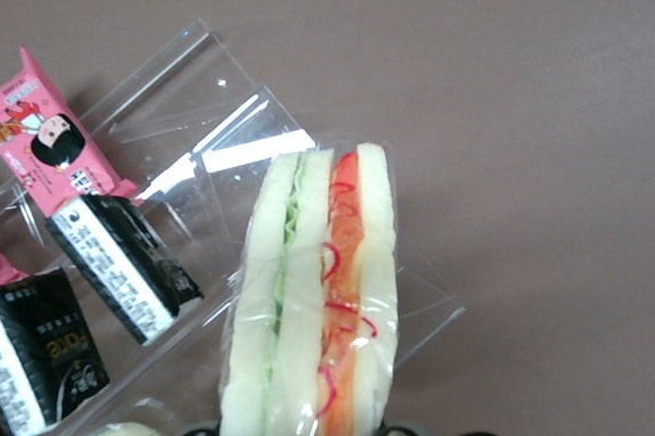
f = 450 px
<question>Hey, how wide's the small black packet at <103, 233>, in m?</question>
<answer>0.041 meters</answer>
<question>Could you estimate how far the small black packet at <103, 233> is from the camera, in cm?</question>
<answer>20.7 centimeters</answer>
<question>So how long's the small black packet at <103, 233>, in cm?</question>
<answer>7.2 centimeters</answer>
